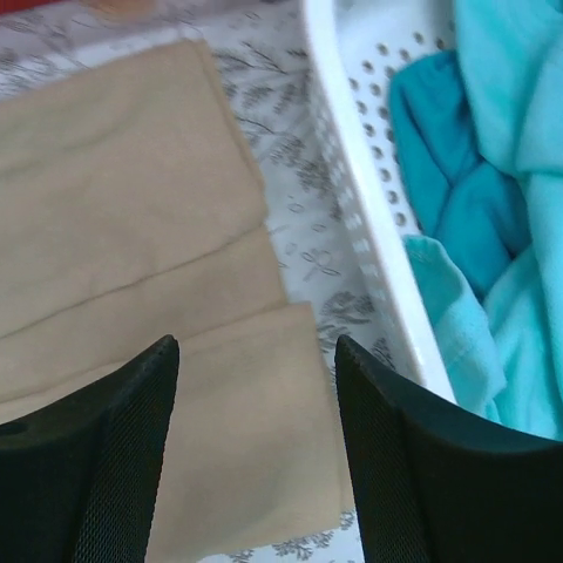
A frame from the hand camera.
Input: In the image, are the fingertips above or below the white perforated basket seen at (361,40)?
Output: below
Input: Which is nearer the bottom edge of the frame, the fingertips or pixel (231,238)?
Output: the fingertips
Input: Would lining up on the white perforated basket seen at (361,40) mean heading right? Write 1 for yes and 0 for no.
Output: 1
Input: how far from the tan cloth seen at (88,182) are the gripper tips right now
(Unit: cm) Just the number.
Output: 12.2
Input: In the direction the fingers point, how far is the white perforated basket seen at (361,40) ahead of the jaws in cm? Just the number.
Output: 16.2
